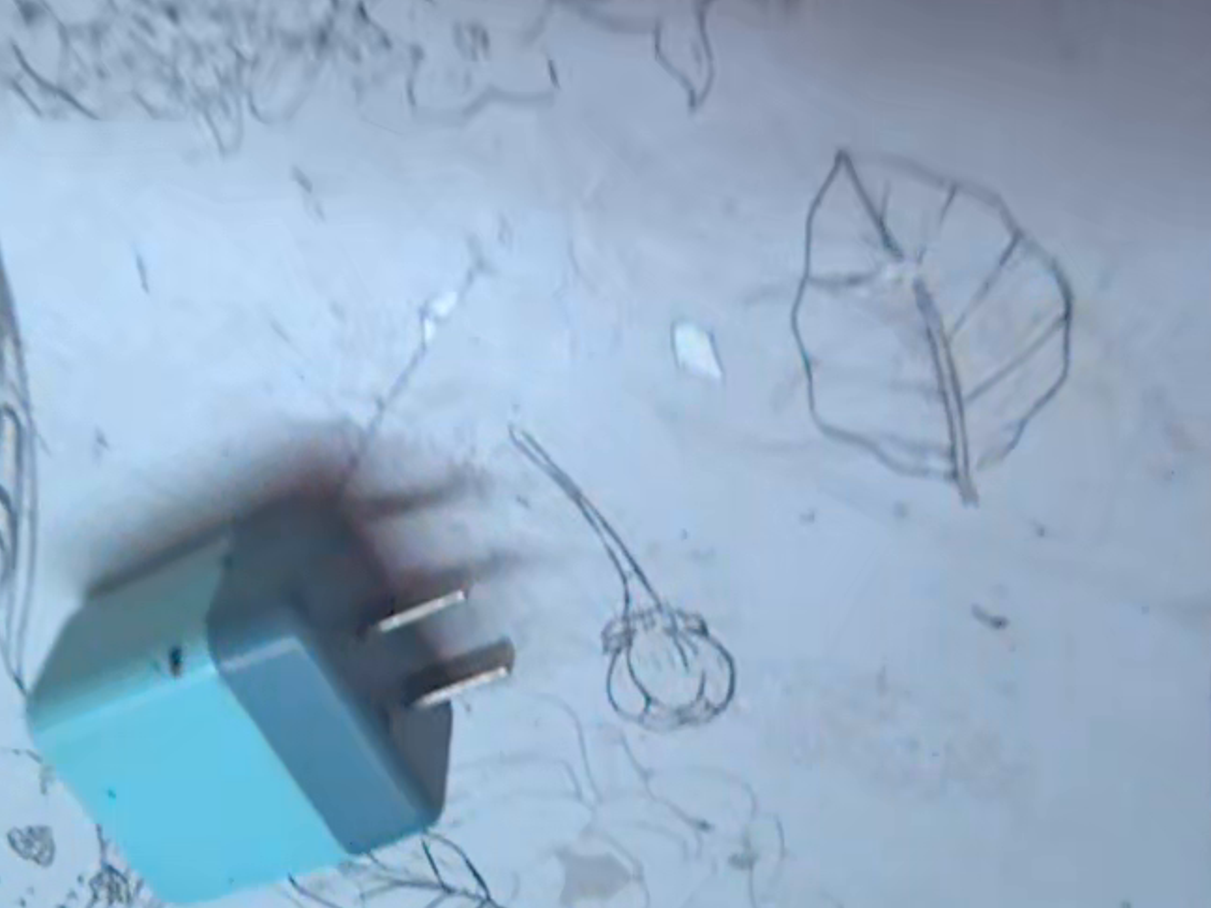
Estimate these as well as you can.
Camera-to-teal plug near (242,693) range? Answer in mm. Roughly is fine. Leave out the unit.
162

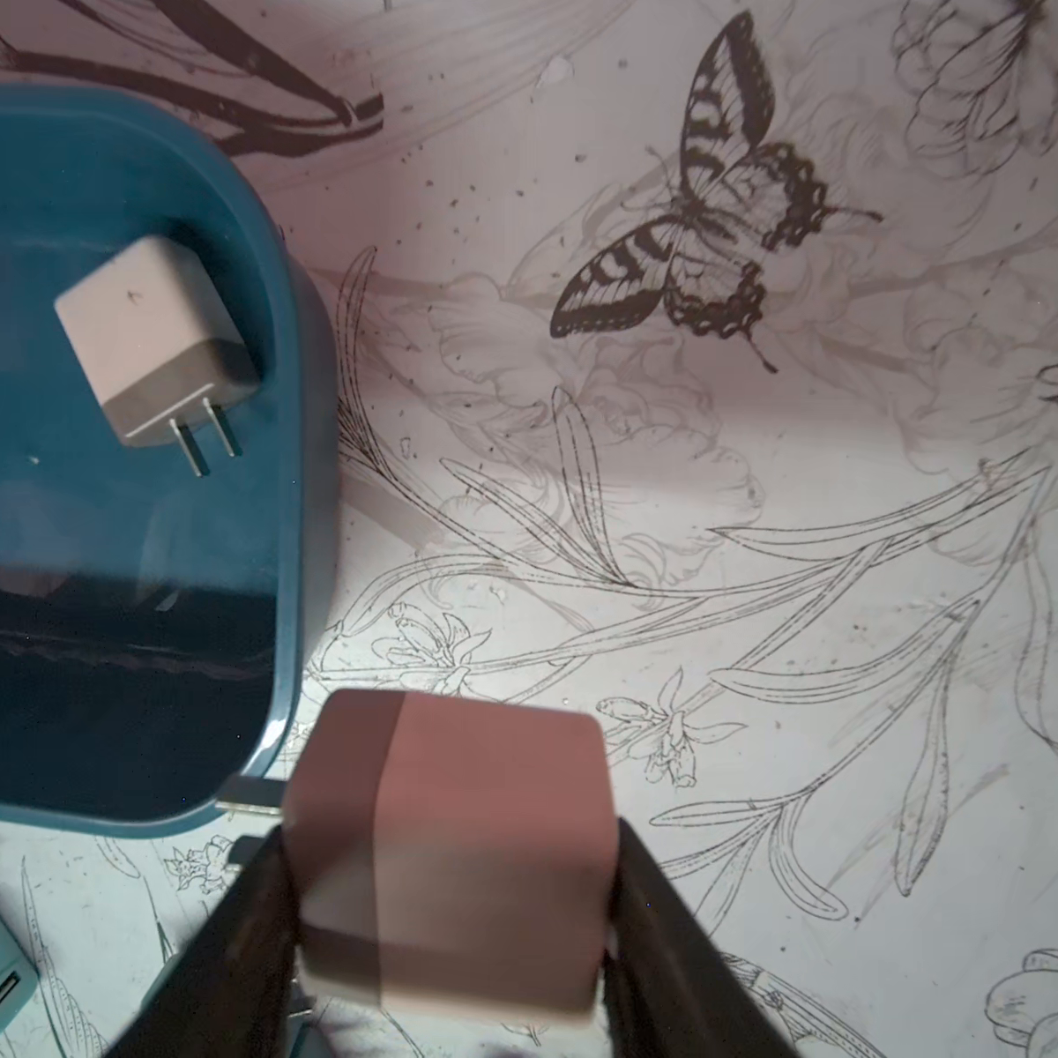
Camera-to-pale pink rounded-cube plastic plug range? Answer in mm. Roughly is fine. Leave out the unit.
80

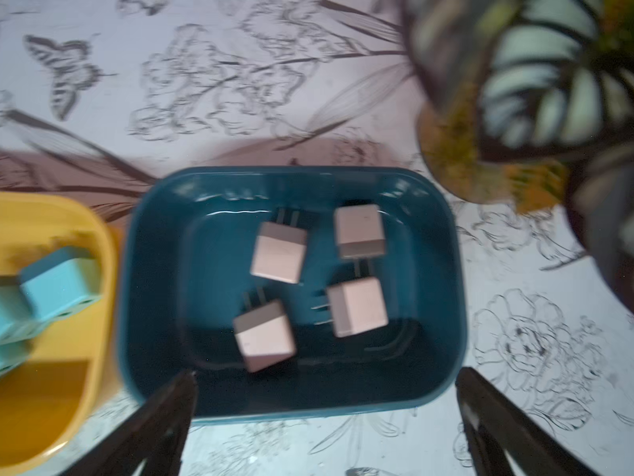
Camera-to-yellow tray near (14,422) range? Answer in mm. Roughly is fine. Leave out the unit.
205

